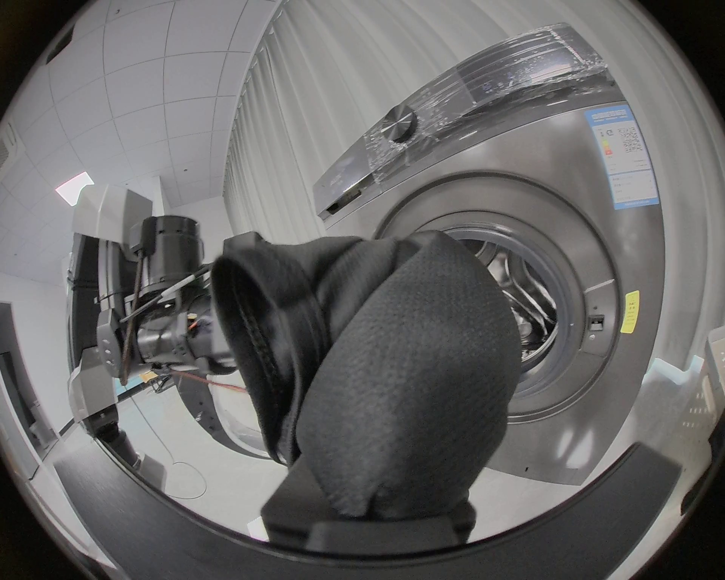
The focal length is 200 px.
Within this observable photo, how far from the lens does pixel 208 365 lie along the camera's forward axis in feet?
0.356

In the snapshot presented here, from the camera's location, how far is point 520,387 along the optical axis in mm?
260

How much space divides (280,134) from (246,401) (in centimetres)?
164.0

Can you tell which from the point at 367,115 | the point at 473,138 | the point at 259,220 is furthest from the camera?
the point at 259,220

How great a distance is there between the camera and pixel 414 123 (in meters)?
0.226

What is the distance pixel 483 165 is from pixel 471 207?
0.059 metres

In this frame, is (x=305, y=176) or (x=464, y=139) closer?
(x=464, y=139)

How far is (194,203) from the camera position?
3047 millimetres

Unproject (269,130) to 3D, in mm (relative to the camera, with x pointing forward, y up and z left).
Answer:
(1229, 1305, 770)

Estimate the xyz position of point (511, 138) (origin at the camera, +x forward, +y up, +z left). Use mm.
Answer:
(158, 178, -173)

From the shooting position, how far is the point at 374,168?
0.305 metres

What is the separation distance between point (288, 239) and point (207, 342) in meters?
1.655

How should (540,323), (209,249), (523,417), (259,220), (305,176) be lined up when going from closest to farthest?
(523,417) < (540,323) < (305,176) < (259,220) < (209,249)

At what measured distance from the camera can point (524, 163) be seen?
16.3 cm

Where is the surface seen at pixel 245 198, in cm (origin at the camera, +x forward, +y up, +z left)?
(219.8, 121.1, 156.5)

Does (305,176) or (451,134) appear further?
(305,176)

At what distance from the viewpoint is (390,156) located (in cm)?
27.6

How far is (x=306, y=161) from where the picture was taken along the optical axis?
1.050 m

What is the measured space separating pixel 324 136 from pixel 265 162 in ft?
3.090

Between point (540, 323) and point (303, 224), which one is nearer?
point (540, 323)

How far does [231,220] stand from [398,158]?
13.692 feet

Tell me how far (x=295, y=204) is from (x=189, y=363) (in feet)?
4.697

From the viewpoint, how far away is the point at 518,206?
19.4cm
